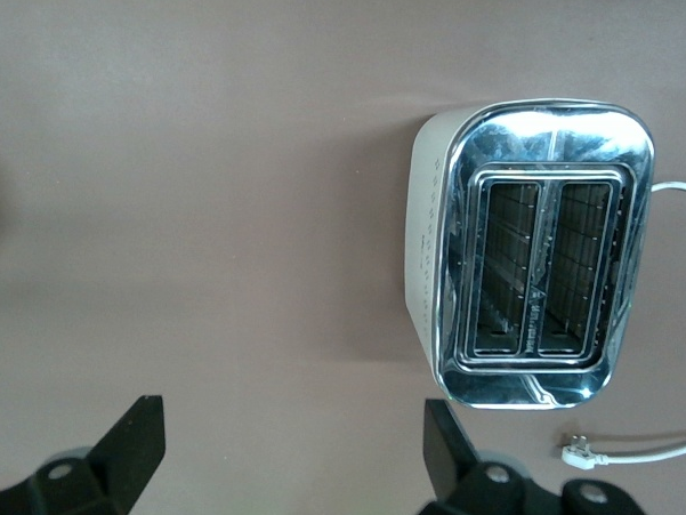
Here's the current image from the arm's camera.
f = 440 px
### Distance, please: fingertips to the toaster near [530, 251]. Report lengths in centimeters. Answer in JSON.
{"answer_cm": 24.3}

